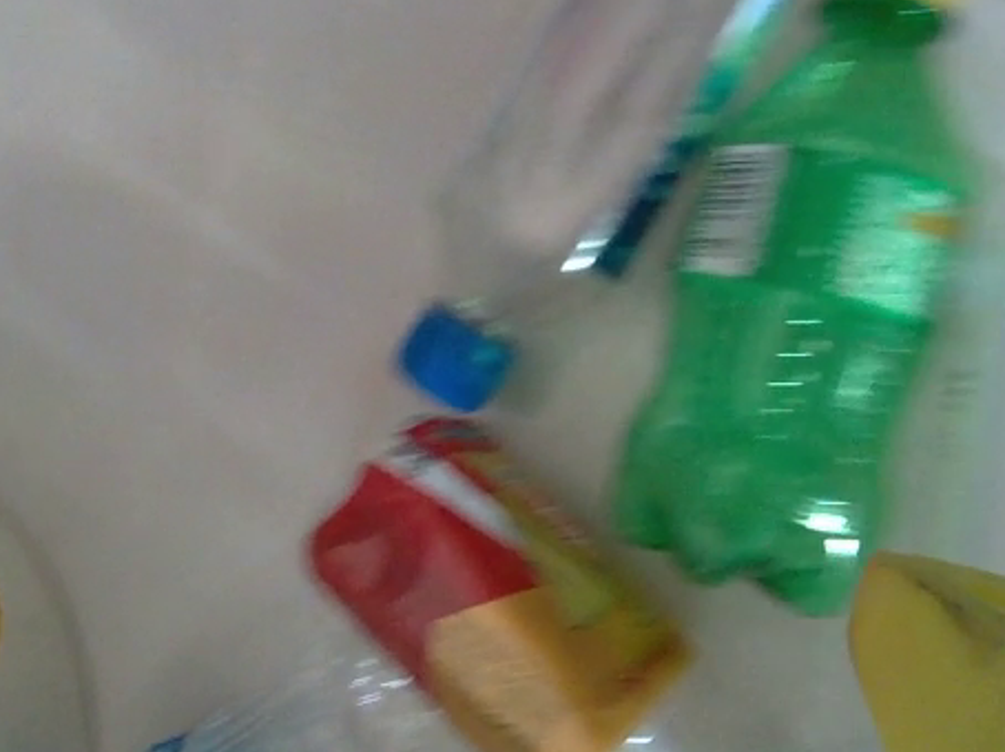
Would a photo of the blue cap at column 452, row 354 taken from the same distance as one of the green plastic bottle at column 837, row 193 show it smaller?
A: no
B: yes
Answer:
B: yes
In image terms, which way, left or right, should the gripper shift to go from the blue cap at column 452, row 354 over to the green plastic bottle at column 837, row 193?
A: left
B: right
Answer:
B: right
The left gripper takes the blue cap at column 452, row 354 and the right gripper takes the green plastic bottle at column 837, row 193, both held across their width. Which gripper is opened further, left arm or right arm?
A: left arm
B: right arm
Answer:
B: right arm
